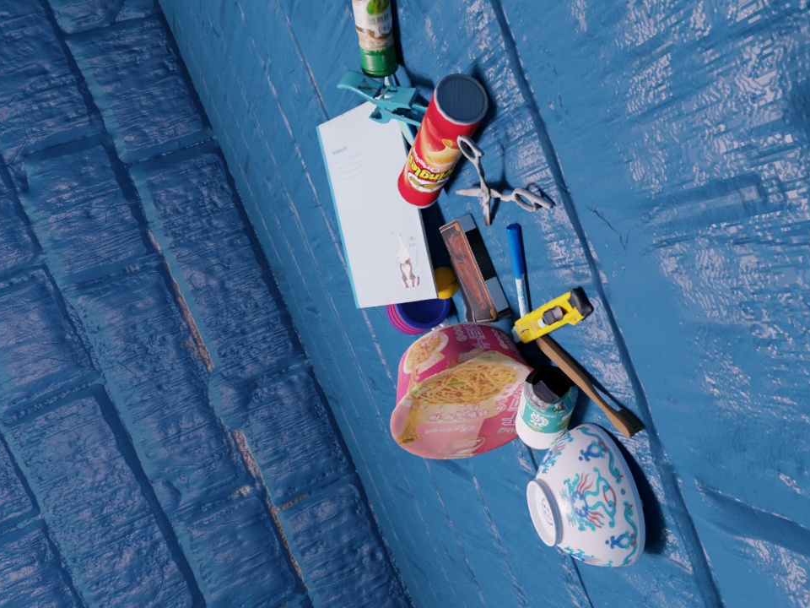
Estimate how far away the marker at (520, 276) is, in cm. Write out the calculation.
Edges: (513, 223), (525, 315)
Physical span parallel to the image plane ≈ 9.5 cm
Span in pixels = √((525 − 513)² + (315 − 223)²) = 93 px
Focal length ≈ 770 px
Depth = focal length × physical span ÷ span in pixels = 770 × 9.5 ÷ 93 = 78.7 cm
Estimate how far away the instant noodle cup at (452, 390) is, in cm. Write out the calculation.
Edges: (397, 371), (531, 370)
Physical span parallel to the image plane ≈ 14.9 cm
Span in pixels = √((531 − 397)² + (371 − 370)²) = 134 px
Depth = focal length × physical span ÷ span in pixels = 770 × 14.9 ÷ 134 = 85.6 cm
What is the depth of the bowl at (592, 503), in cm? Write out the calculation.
Edges: (589, 422), (589, 564)
Physical span parallel to the image plane ≈ 14.1 cm
Span in pixels = 564 − 422 = 142 px
Depth = focal length × physical span ÷ span in pixels = 770 × 14.1 ÷ 142 = 76.5 cm
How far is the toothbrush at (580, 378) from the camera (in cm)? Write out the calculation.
Edges: (540, 337), (637, 433)
Physical span parallel to the image plane ≈ 13.0 cm
Span in pixels = √((637 − 540)² + (433 − 337)²) = 136 px
Depth = focal length × physical span ÷ span in pixels = 770 × 13.0 ÷ 136 = 73.6 cm
